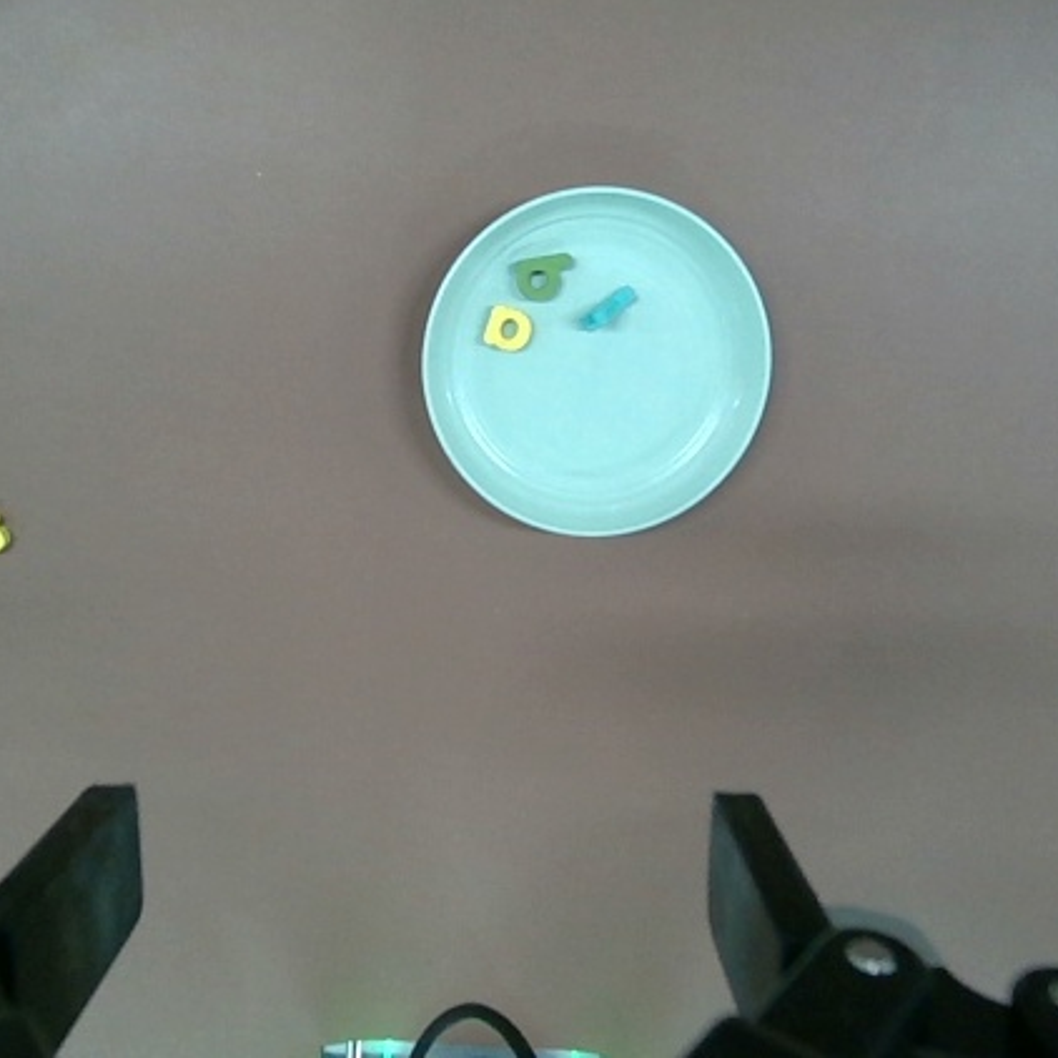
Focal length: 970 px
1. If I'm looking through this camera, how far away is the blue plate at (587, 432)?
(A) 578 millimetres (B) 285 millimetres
A
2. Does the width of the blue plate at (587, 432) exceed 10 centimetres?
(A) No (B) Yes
B
